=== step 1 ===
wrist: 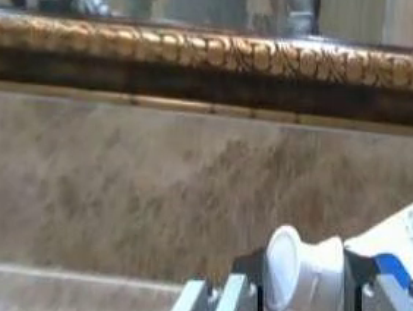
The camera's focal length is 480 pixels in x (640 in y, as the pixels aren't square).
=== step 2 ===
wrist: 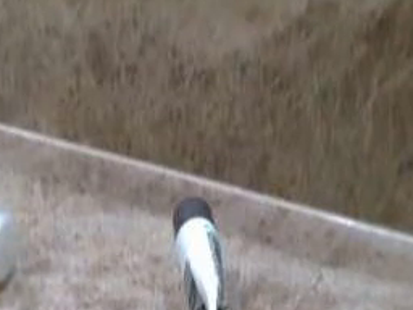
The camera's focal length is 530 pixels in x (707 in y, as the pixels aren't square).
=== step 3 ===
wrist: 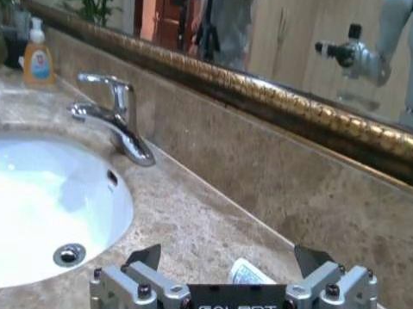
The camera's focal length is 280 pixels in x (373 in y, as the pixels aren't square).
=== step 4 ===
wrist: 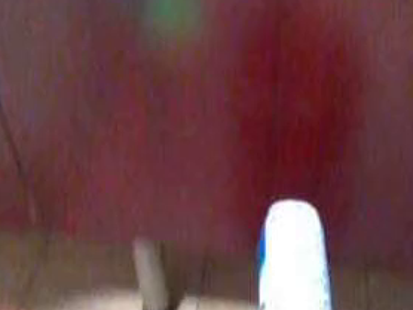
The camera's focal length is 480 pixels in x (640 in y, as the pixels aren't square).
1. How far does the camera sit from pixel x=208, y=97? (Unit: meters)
approx. 0.536 m
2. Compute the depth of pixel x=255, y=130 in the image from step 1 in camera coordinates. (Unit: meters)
approx. 0.417 m
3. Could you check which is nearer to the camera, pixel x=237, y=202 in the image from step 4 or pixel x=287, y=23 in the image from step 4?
pixel x=287, y=23 in the image from step 4
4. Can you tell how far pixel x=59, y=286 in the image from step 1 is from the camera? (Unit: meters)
approx. 0.450 m
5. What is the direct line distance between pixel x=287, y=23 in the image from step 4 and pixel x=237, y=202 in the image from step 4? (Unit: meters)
approx. 0.192 m
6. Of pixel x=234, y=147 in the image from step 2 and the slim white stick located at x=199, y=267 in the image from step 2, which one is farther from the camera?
pixel x=234, y=147 in the image from step 2
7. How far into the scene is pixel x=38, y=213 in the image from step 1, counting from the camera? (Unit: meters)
approx. 0.464 m
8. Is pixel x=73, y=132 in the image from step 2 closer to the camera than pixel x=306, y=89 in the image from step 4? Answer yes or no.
yes
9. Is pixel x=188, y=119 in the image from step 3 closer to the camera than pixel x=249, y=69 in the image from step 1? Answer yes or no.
no
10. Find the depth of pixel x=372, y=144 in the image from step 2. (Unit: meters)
approx. 0.340 m
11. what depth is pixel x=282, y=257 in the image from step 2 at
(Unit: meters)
approx. 0.321 m
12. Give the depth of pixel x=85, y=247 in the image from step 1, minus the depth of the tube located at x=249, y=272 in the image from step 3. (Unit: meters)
0.142 m
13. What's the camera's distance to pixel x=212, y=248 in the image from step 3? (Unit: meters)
approx. 0.408 m
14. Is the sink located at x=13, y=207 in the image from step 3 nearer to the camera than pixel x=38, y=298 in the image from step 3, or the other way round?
pixel x=38, y=298 in the image from step 3
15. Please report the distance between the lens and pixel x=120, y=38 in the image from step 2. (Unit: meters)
approx. 0.368 m
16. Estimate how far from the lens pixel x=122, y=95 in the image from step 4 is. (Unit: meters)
approx. 0.556 m
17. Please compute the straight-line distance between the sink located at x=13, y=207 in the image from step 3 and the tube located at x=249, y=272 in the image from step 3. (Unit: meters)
approx. 0.443 m
